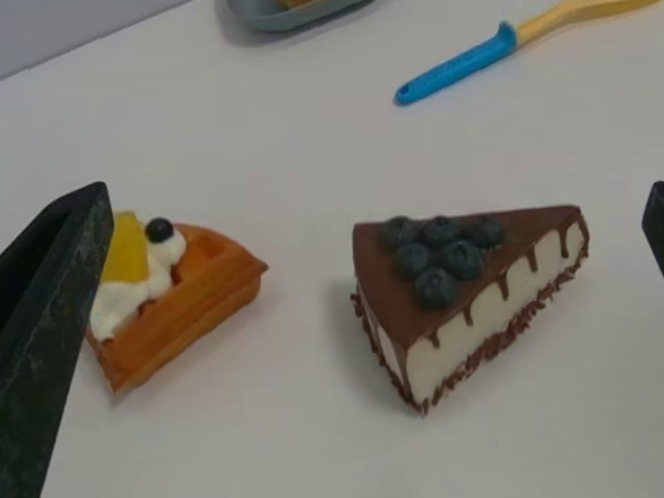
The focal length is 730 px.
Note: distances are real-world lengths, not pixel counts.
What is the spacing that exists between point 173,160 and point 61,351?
367 mm

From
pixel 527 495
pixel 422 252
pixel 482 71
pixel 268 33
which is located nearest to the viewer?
pixel 527 495

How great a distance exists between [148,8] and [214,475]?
43.3 centimetres

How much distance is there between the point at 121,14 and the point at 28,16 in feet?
0.24

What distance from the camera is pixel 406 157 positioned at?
391 millimetres

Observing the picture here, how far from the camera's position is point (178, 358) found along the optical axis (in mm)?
344

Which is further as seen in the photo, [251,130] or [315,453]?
[251,130]

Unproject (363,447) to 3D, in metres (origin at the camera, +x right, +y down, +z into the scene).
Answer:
(0.012, 0.077, 0.286)

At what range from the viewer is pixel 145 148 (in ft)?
1.55

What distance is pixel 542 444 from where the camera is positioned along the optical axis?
0.27m

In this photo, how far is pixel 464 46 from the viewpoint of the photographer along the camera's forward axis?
17.49 inches

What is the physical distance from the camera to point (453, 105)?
40.9cm

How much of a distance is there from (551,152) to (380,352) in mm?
143

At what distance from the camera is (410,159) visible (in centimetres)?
39.0

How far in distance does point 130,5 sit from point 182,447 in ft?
1.36

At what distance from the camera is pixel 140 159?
46.6 centimetres

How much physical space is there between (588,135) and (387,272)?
0.15 m

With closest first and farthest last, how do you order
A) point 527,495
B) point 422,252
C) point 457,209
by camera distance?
1. point 527,495
2. point 422,252
3. point 457,209

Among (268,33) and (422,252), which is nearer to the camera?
(422,252)

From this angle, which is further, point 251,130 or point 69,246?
point 251,130

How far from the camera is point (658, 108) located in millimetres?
361

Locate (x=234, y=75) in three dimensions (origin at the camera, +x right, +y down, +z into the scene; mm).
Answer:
(-67, -121, 501)

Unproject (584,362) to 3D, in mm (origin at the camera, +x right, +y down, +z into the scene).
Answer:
(97, 43, 283)
